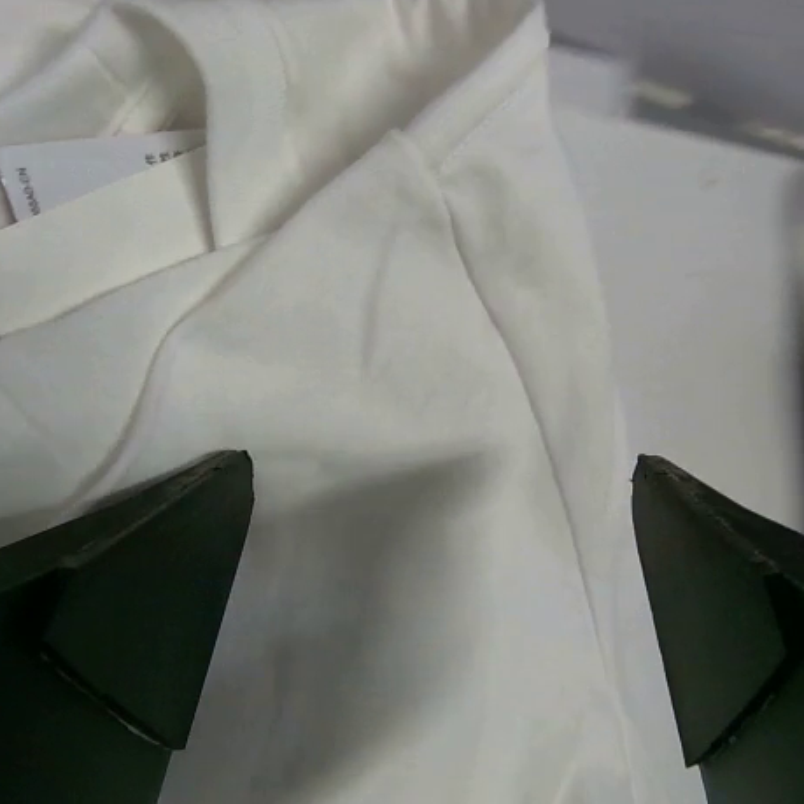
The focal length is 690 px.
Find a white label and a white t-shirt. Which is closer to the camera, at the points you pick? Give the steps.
White label: pixel (104, 167), depth: about 13.6 cm
White t-shirt: pixel (407, 491), depth: about 17.7 cm
Depths: 13.6 < 17.7
Closer to the camera: white label
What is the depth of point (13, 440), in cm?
12.3
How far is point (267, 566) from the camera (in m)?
0.159
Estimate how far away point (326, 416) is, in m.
0.164
